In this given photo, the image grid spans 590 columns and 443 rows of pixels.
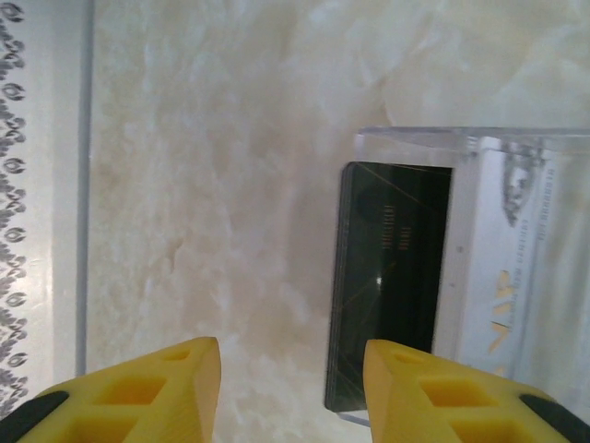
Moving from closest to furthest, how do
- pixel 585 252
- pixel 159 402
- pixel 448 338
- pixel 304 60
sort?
pixel 159 402 < pixel 448 338 < pixel 585 252 < pixel 304 60

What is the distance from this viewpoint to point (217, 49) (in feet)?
0.744

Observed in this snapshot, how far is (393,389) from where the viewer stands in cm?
7.0

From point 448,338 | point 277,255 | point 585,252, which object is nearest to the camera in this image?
point 448,338

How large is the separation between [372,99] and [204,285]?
0.162 meters

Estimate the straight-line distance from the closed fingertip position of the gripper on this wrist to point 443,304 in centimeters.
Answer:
4.6

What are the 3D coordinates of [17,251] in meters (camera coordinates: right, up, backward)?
(-0.237, -0.023, -0.313)

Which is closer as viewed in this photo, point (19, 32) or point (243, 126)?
point (243, 126)

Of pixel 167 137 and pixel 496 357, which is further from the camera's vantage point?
pixel 167 137

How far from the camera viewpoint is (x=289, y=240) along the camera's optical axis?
0.210 metres

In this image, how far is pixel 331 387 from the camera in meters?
0.124

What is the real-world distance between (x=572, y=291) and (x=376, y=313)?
0.086 metres

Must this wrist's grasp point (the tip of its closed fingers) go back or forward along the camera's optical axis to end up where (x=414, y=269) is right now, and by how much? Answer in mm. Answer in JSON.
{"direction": "forward", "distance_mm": 24}

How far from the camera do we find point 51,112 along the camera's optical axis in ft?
1.031

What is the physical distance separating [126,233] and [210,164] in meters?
0.109

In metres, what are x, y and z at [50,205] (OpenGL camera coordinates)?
(-0.218, 0.018, -0.328)

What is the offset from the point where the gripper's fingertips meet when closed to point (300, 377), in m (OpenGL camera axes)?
(0.006, -0.057, -0.121)

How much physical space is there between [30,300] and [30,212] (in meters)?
0.081

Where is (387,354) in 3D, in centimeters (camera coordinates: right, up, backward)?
(2.2, -2.9, -8.0)

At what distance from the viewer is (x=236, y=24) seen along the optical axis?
0.712ft

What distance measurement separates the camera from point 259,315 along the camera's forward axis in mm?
227

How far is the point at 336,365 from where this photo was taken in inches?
4.81

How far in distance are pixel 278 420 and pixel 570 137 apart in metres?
0.213

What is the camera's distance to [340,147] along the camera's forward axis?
18.8cm

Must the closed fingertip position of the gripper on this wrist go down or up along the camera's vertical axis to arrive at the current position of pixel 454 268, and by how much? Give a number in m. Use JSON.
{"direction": "up", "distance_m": 0.022}

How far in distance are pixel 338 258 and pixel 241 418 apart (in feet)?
0.592
